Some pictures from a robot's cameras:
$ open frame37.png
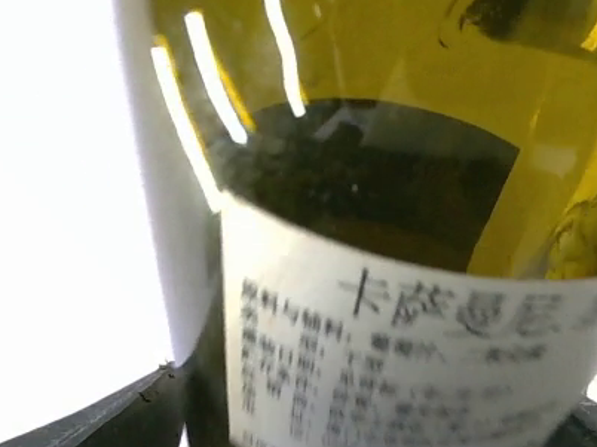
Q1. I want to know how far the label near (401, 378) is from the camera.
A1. 6.9 cm

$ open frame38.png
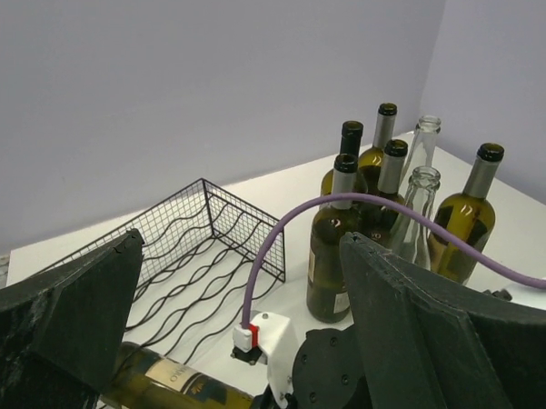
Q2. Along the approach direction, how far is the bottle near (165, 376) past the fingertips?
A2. 2.2 cm

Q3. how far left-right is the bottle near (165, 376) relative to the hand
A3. 10.2 cm left

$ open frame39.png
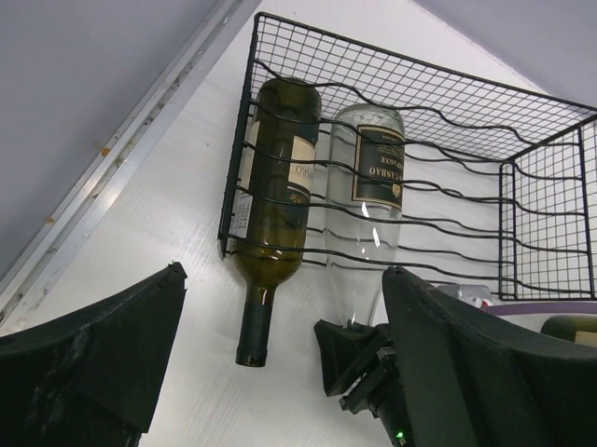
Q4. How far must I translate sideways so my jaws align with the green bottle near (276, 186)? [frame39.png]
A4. 1.7 cm left

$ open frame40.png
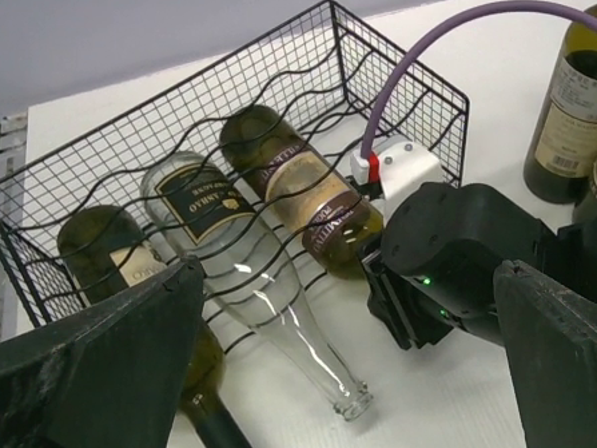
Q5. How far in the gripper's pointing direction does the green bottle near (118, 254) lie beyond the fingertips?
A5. 17.9 cm

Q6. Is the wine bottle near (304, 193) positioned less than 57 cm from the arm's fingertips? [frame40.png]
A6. yes

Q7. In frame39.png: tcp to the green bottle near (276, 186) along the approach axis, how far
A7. 17.5 cm

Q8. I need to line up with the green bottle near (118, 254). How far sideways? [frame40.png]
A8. 21.7 cm left

